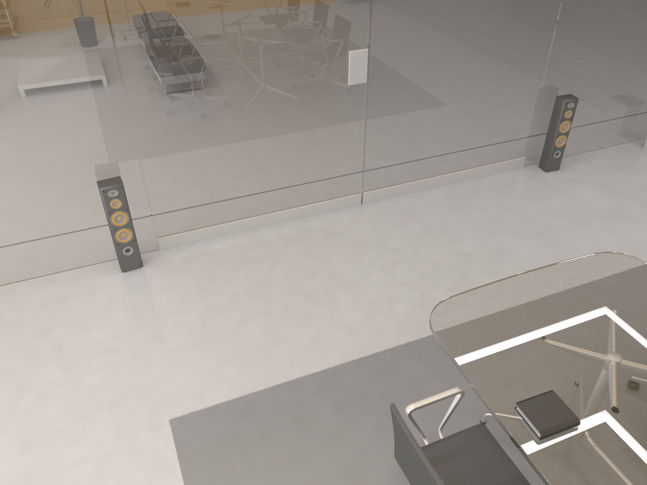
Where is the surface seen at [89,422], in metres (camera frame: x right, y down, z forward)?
(-1.26, 0.97, 3.03)

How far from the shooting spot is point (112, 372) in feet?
10.8

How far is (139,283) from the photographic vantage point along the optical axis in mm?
3957

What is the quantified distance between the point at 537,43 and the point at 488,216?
1.47m

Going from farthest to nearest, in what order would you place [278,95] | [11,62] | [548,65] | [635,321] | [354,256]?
[548,65]
[354,256]
[278,95]
[11,62]
[635,321]

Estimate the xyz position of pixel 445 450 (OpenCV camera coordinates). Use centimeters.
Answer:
(52, 89, 240)

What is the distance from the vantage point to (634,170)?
5.29 metres

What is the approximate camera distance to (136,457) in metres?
2.86

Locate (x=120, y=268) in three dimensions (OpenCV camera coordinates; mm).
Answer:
(-1462, 185, 4045)

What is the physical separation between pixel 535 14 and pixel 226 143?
2646mm

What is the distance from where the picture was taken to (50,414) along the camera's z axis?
3066mm

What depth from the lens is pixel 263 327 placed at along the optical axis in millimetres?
3608

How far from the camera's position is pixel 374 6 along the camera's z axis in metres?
3.87

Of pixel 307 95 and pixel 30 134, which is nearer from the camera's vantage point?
pixel 30 134

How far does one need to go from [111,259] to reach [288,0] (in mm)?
2232

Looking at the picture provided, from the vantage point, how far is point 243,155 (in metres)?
4.10

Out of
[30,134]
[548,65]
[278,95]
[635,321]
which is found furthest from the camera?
[548,65]

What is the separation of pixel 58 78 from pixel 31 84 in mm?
151

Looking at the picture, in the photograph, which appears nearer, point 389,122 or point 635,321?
point 635,321

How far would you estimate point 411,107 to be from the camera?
175 inches

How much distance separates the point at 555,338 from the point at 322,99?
7.91 feet

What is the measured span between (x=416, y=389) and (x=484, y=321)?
0.78 m

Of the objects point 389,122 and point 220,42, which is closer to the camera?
point 220,42
